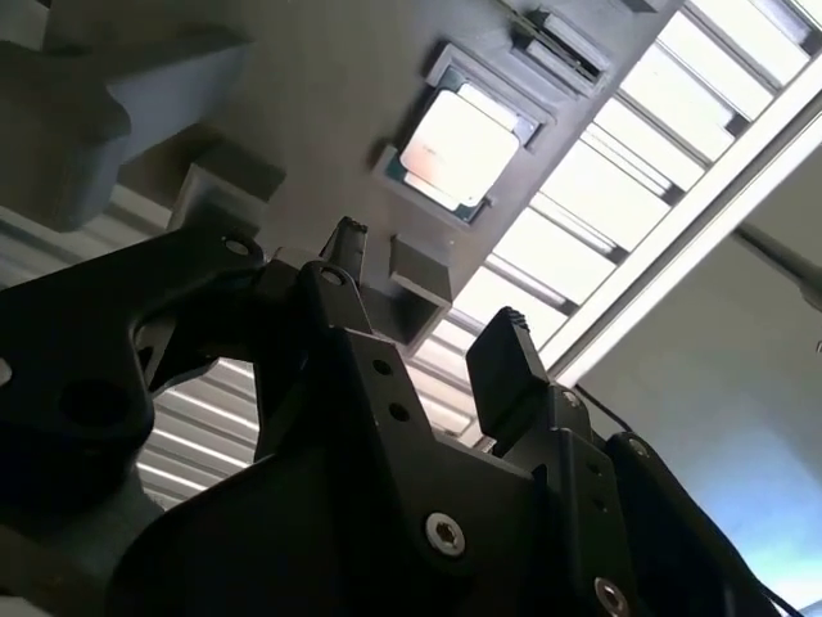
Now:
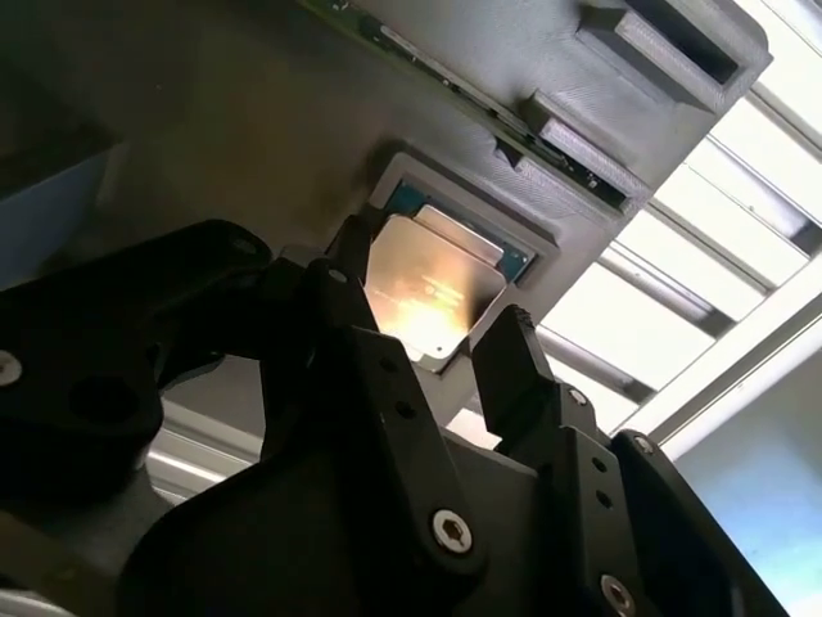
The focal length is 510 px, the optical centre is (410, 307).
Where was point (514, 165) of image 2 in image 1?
[525, 52]
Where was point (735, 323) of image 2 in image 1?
[685, 193]
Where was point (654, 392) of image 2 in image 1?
[628, 253]
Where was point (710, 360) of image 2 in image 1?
[669, 226]
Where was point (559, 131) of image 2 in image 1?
[556, 22]
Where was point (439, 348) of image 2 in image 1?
[470, 198]
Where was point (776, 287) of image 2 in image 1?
[712, 162]
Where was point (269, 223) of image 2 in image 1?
[351, 103]
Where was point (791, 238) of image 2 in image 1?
[724, 126]
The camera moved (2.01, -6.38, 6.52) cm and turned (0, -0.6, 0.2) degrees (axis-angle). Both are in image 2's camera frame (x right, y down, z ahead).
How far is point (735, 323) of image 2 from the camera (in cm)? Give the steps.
Same point in image 1: (685, 193)
Lens distortion: small
Corrected for the turn = (685, 193) rotated by (0, 0.6, -0.2) degrees = (692, 191)
Shift in y = 191 - 323 = -132 px
Pixels from centre = 191 - 307 = -116 px
Depth = (focal length * move down - pixels from centre * move ahead) / shift = (510 * (-6.38) - (-116) * 6.52) / (-132) = (-3253.8 - (-756.32)) / (-132) = -2497.48 / (-132) = 18.9 cm
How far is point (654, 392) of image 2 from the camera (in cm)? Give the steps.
Same point in image 1: (628, 253)
Lens distortion: small
Corrected for the turn = (628, 253) rotated by (0, 0.6, -0.2) degrees = (634, 252)
Shift in y = 252 - 392 = -140 px
Pixels from centre = 252 - 307 = -55 px
Depth = (focal length * move down - pixels from centre * move ahead) / shift = (510 * (-6.38) - (-55) * 6.52) / (-140) = (-3253.8 - (-358.6)) / (-140) = -2895.2 / (-140) = 20.7 cm
